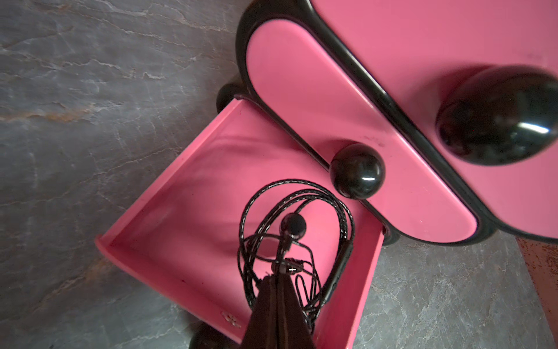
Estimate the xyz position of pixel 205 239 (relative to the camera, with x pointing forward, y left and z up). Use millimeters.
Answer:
(147, 53, -47)

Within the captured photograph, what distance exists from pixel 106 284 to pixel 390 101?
19.0cm

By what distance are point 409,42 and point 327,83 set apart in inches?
1.42

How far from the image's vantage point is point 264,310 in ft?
0.23

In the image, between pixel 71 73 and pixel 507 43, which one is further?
pixel 71 73

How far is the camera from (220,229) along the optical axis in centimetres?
15.3

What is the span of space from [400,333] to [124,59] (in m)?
0.37

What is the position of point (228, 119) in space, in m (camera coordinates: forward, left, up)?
(0.152, 0.037, 0.039)

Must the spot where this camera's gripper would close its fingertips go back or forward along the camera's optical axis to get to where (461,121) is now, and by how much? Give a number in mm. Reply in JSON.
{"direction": "back", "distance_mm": 29}

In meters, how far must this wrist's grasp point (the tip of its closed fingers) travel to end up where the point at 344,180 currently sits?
0.06

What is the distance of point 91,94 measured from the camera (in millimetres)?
146

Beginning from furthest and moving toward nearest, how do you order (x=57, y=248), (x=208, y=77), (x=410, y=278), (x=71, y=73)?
(x=410, y=278) > (x=208, y=77) > (x=71, y=73) > (x=57, y=248)

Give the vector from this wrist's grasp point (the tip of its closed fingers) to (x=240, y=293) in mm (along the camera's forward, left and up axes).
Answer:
(53, 28, -35)

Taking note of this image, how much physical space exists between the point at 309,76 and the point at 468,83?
0.06 metres

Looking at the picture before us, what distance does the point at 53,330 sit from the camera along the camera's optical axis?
0.11m

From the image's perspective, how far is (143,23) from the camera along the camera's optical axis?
18.0 cm

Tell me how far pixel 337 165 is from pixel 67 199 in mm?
171

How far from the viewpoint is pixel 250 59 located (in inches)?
4.44

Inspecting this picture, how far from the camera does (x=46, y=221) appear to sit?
0.388 feet

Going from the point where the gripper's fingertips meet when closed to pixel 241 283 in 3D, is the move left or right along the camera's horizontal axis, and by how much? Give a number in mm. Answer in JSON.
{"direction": "left", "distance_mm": 28}

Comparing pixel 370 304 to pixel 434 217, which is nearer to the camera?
pixel 434 217

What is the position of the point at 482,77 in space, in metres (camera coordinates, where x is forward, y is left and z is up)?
(0.063, -0.067, 0.029)

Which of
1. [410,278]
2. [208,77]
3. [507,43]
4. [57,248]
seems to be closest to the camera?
[507,43]

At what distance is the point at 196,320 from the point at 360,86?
0.17 meters

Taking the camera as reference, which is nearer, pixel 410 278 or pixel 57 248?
pixel 57 248

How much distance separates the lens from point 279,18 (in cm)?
9.1

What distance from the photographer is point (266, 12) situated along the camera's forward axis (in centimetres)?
9.2
